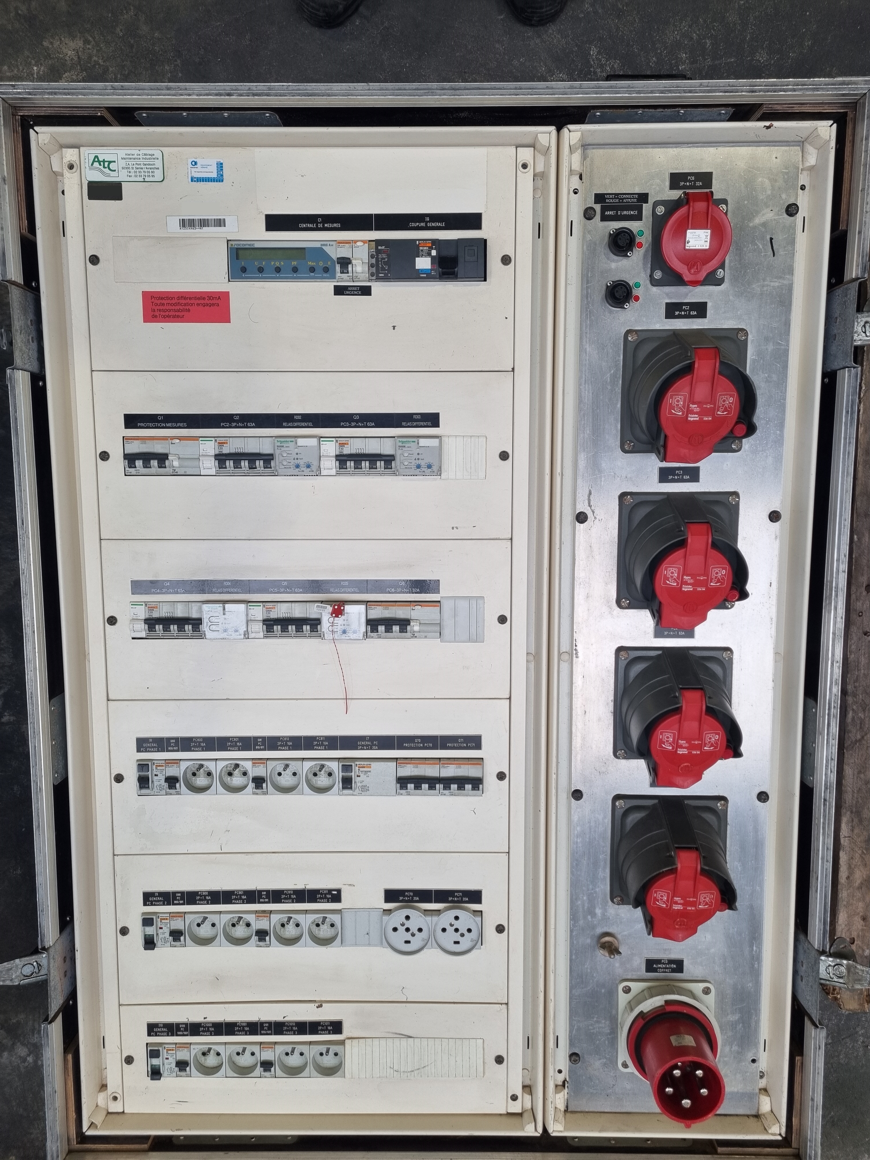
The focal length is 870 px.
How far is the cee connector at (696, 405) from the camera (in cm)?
99.0
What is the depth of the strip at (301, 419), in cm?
104.3
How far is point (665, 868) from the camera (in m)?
1.019
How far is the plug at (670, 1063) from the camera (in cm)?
105.7
